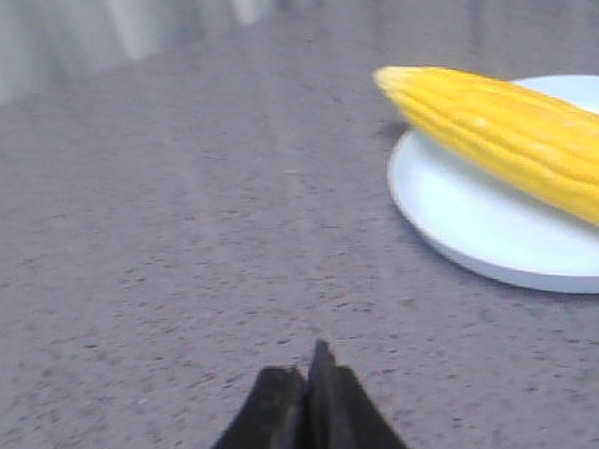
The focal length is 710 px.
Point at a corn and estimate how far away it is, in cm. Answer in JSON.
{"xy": [596, 169], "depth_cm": 33.0}
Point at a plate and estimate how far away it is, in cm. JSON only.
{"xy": [484, 224], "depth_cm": 37.2}
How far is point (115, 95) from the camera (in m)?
0.59
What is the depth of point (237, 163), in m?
0.47
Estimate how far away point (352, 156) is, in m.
0.46
